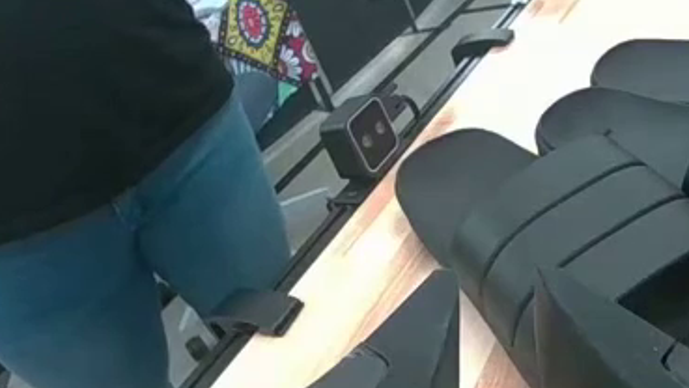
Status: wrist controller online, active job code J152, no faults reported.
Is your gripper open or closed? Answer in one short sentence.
My gripper is open, with its black fingers extended.
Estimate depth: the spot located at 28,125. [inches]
19.0 inches
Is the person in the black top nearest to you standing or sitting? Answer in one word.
Standing
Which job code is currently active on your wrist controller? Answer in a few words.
Job code J152
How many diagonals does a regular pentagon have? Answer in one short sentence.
A regular pentagon has five diagonals.
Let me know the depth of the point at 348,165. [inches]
17.0 inches
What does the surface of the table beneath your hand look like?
Light wood grain
